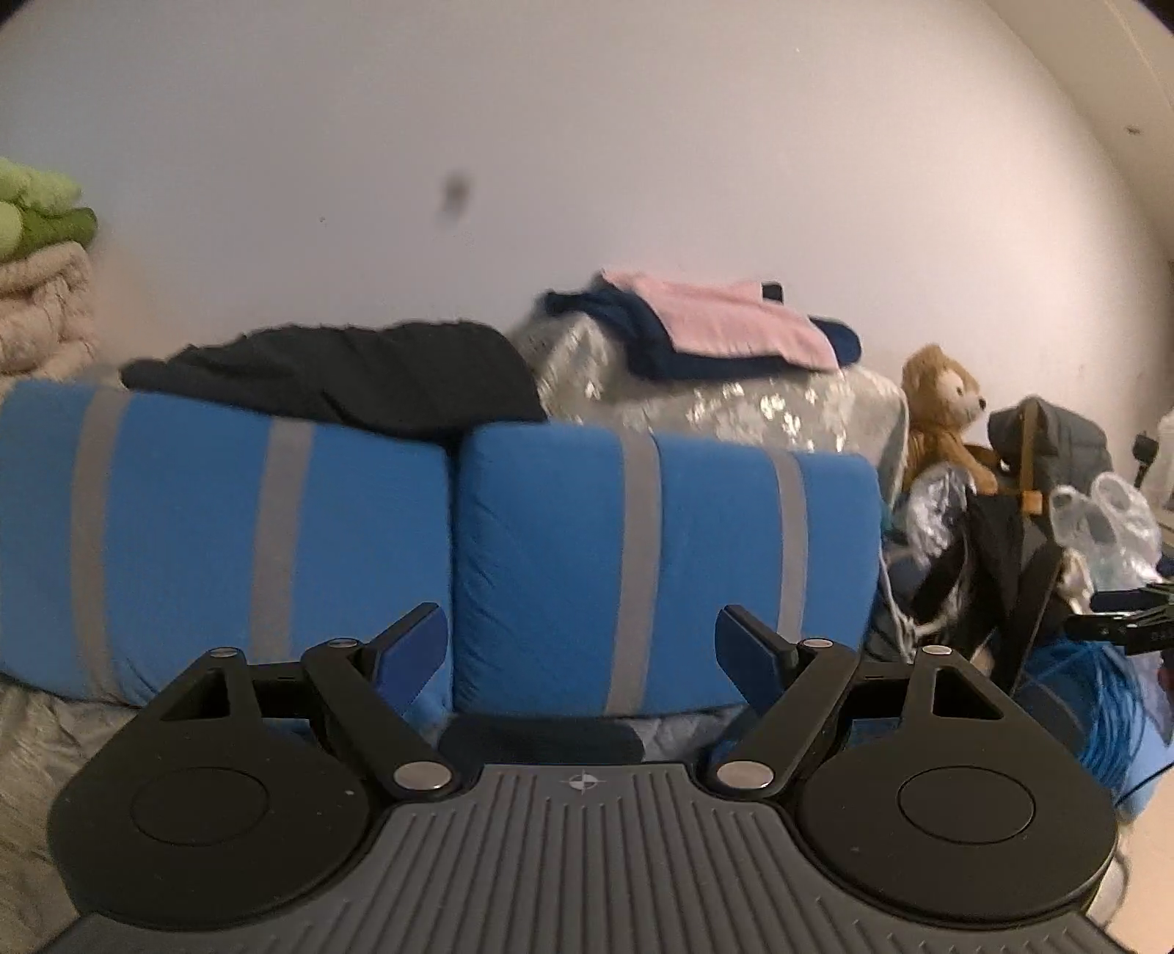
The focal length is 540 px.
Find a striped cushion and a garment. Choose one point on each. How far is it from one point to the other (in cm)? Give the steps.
Striped cushion: pixel (601, 548), depth ~ 55.6 cm
Garment: pixel (422, 382), depth ~ 55.4 cm
Difference in the image plane ~ 26.0 cm
Depth difference = 55.6 - 55.4 = 0.2 cm
Straight-line distance = sqrt(difference in the image plane**2 + depth difference**2) = sqrt(26.0**2 + 0.2**2) = 26.0 cm
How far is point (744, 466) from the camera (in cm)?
62.8
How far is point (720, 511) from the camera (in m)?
0.603
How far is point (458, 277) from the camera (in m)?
0.748
